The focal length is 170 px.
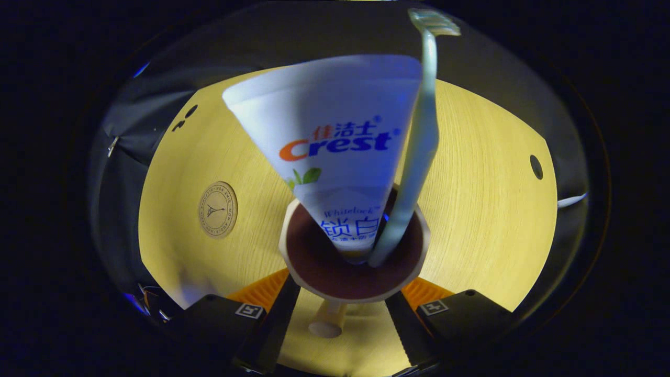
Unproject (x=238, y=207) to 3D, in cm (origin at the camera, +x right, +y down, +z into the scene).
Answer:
(-13.6, 2.2, 21.1)

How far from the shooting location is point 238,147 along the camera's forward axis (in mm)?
233

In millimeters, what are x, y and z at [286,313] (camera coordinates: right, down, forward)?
(-32, 91, 82)

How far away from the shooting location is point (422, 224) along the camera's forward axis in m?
0.08

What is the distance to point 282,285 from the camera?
10.2 cm

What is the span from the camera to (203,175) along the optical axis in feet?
0.77

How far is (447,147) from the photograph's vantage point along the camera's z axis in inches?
7.36

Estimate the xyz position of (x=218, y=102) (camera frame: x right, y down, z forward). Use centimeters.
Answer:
(-28.7, -25.4, 28.1)

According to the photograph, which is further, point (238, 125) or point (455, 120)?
point (238, 125)

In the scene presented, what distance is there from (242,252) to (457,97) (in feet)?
1.53

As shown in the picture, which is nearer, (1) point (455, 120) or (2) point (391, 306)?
(2) point (391, 306)

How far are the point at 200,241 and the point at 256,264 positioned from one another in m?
0.13

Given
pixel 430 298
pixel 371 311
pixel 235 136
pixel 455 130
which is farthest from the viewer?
pixel 235 136

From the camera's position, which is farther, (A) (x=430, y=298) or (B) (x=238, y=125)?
(B) (x=238, y=125)

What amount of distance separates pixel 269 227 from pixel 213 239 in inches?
4.56

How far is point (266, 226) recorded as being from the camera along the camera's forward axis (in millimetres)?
200

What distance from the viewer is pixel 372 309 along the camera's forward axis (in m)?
0.16

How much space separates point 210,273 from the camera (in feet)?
0.65

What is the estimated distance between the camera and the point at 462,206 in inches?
6.67

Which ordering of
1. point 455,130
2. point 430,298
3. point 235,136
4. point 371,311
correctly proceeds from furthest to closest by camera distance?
point 235,136 > point 455,130 > point 371,311 > point 430,298

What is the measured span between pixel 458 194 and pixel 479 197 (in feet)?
0.14

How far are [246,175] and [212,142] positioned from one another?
140 mm

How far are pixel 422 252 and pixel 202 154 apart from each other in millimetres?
369
